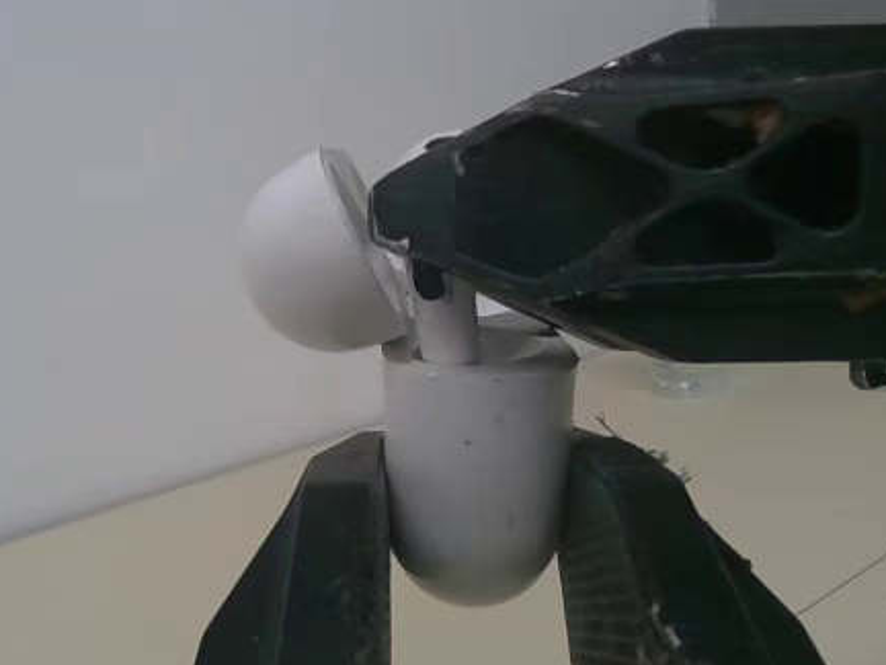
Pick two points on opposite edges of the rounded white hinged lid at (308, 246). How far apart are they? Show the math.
True size ~ 1.9 cm
Endpoints: (281, 171), (347, 350)
Size in the image = sqrt((347 - 281)**2 + (350 - 171)**2) = 191 px
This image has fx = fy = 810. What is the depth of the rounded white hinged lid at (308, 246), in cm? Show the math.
Depth = focal length * true size / size in the image = 810 * 1.9 / 191 = 8.1 cm
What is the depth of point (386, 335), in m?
0.083
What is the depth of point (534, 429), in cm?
8.1
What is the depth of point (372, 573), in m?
0.069
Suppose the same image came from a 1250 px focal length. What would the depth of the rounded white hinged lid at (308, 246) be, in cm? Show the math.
Depth = focal length * true size / size in the image = 1250 * 1.9 / 191 = 12.4 cm
